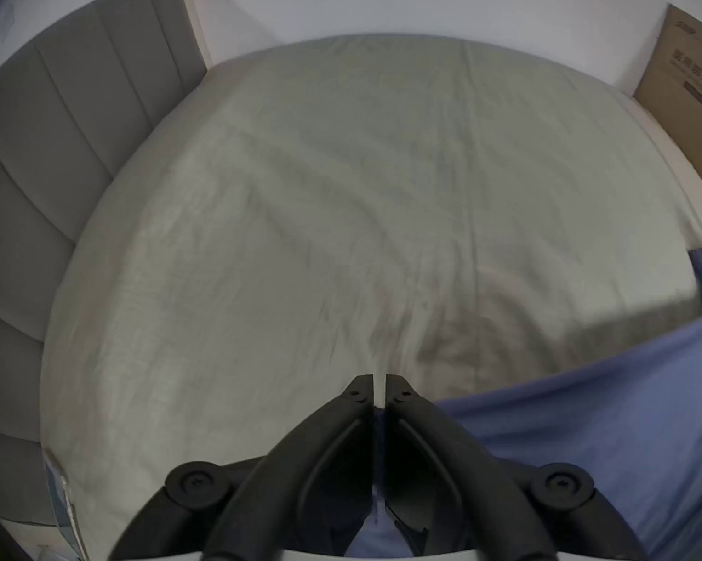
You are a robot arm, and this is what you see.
1. How do the spot at pixel <372, 50> and the spot at pixel <438, 111> compare, which is closer to the camera?
the spot at pixel <438, 111>
2. Give me the depth of the spot at pixel <230, 311>. No need to be exact.
approximately 18 cm
3. What distance separates the spot at pixel <442, 46> from the camera? No need to be exact.
approximately 41 cm
4. Where along the depth axis is the spot at pixel <361, 404>, counting from the camera? No need to be exact.
approximately 9 cm
5. From where this photo was taken, how far away is the spot at pixel <363, 59>? No need to be exact.
approximately 38 cm
6. I want to know how far the spot at pixel <179, 231> is from the camera. No need to be exact.
approximately 23 cm
7. Give an estimate of the distance between the spot at pixel <179, 231> and the spot at pixel <438, 111>. No need to be exact.
approximately 33 cm
